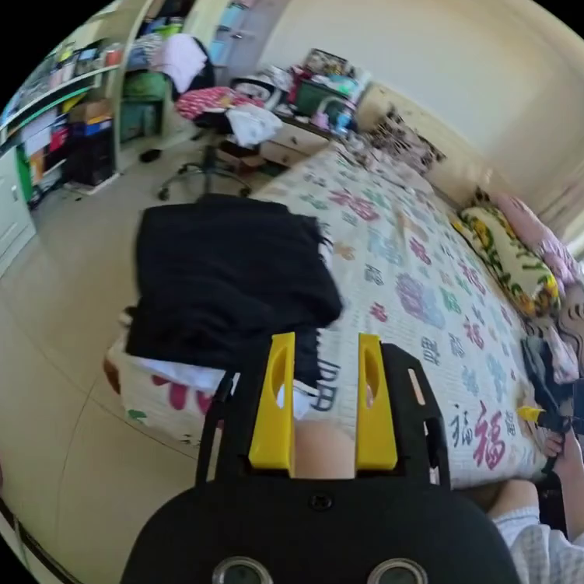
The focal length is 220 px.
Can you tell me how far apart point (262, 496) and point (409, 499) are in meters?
0.038

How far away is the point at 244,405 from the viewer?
2.99 inches

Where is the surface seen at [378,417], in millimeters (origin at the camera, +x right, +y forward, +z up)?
(29, 63, -44)

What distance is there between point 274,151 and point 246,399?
2.100 meters

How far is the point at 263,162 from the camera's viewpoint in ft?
6.043

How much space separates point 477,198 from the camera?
1.328 meters

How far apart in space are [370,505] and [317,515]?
1.3 centimetres

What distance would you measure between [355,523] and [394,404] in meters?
0.047

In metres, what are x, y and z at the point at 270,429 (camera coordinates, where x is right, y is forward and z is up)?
(-0.009, 0.065, -0.046)

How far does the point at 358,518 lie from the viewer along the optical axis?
0.031m

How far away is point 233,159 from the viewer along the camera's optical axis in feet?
5.705

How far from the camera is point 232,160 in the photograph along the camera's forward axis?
1.743 metres

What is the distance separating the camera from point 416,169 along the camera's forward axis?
142.9 cm

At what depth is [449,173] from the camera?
4.521 ft

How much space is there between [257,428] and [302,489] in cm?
2.9

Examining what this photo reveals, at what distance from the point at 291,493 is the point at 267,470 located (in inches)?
0.64

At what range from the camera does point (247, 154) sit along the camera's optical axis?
5.756ft

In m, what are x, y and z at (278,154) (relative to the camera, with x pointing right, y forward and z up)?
(-0.158, 1.746, 1.206)
